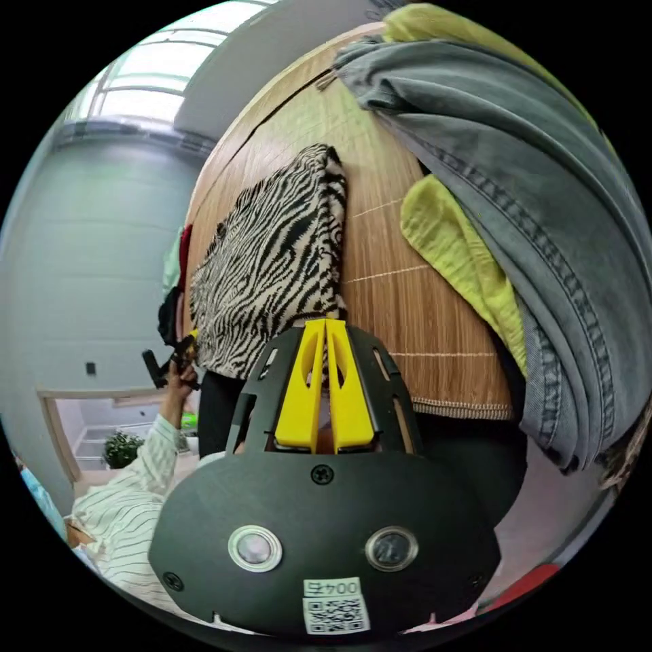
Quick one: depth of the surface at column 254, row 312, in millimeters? The depth is 227 mm.
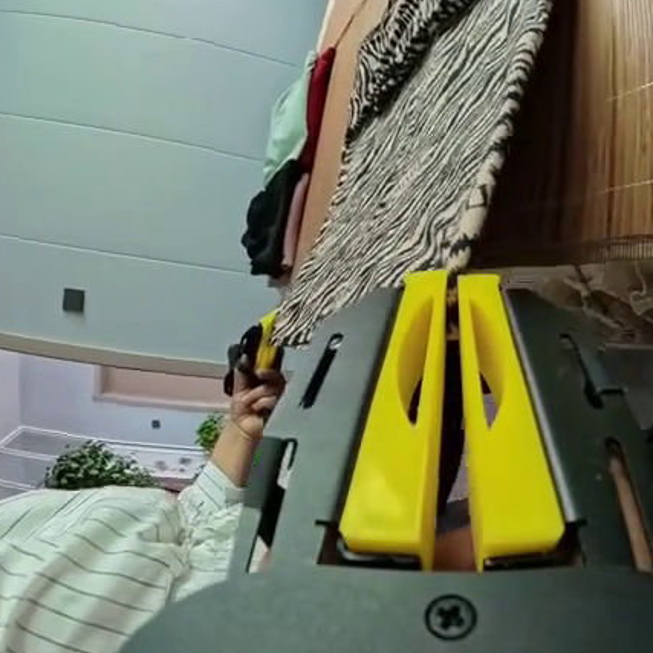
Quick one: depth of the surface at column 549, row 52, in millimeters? The depth is 243 mm.
